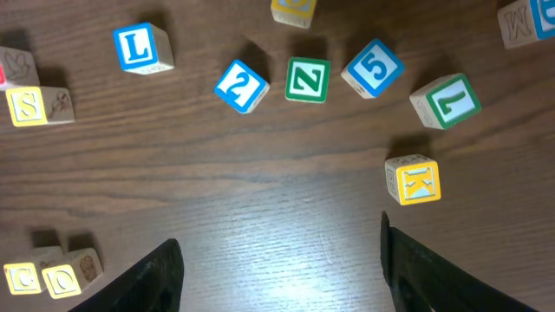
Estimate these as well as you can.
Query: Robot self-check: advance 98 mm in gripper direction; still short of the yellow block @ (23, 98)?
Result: yes
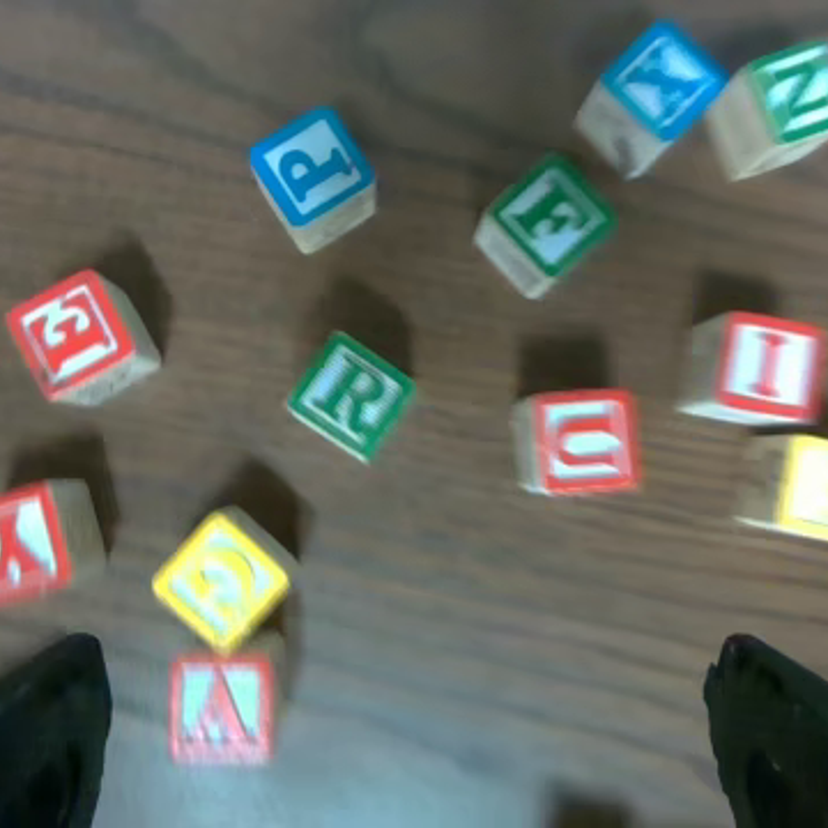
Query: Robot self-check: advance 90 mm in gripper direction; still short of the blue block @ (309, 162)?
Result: yes
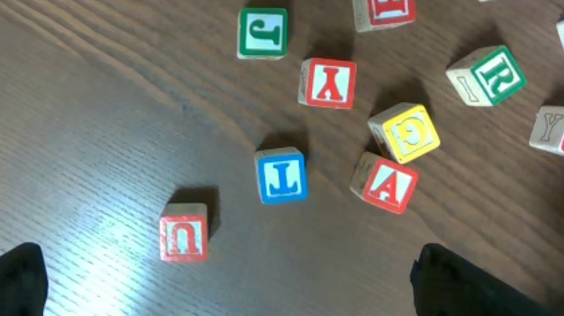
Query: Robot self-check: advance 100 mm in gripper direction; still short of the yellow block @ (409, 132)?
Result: yes
